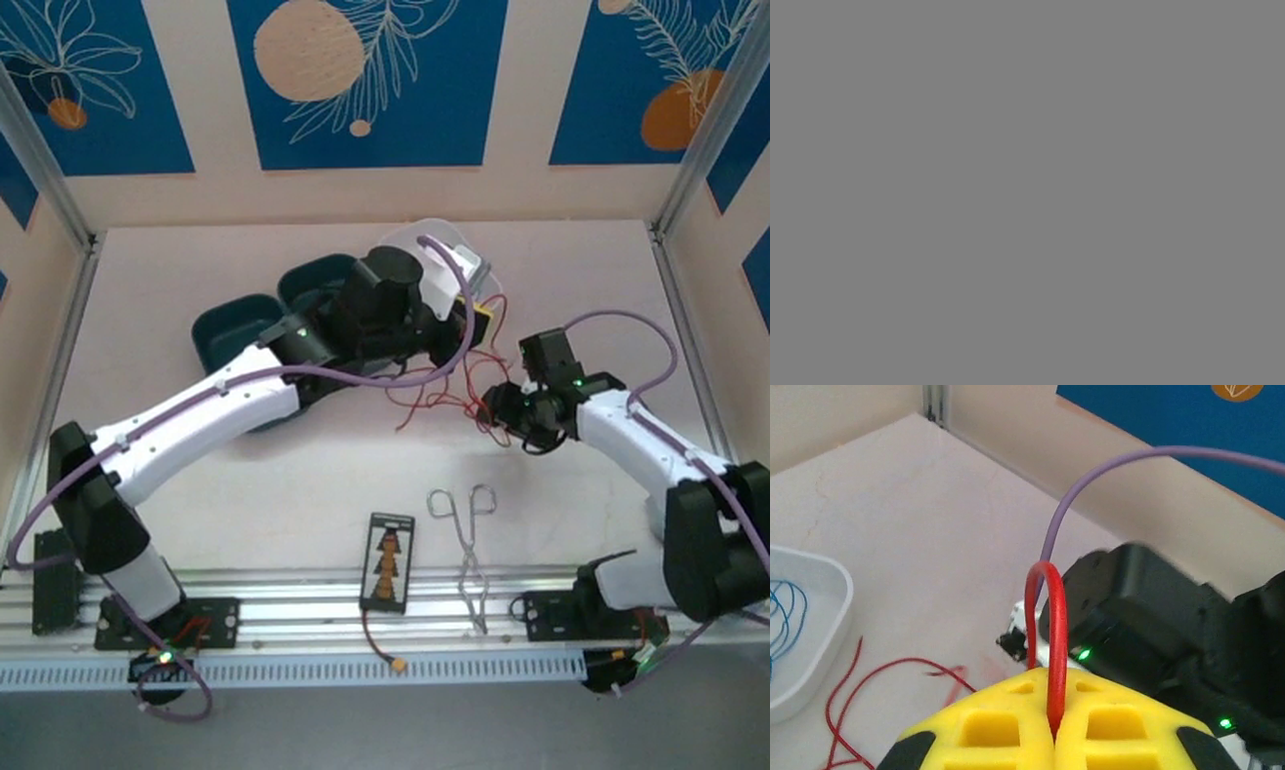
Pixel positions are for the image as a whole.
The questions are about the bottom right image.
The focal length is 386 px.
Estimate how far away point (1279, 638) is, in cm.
17.5
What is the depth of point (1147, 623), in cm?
16.6
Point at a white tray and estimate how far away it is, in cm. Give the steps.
Location: (830, 635)
Opposite edges: (795, 549), (795, 714)
Span in the image = 714 - 549 = 165 px
True span ≈ 15.7 cm
Distance from the camera = focal length · true span / span in the image = 386 · 15.7 / 165 = 36.7 cm
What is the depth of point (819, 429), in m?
0.570
